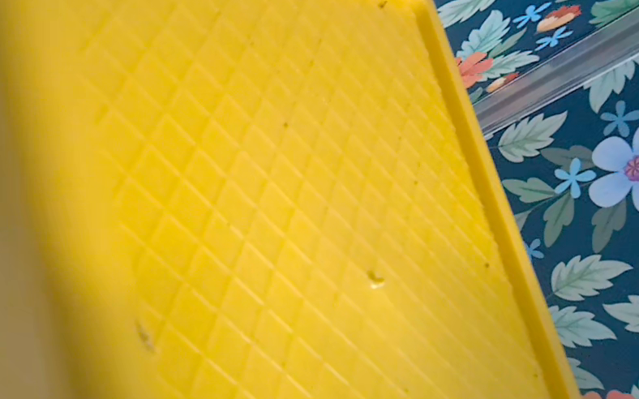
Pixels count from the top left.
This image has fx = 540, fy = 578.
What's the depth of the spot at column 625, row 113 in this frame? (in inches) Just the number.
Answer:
29.3
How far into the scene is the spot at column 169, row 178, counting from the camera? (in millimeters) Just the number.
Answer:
112
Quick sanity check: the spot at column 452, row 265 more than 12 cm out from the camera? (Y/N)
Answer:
Y
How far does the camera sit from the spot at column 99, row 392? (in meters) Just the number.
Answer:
0.073
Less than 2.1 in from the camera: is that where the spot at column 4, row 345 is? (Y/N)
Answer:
N
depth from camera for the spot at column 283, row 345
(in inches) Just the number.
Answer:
4.7
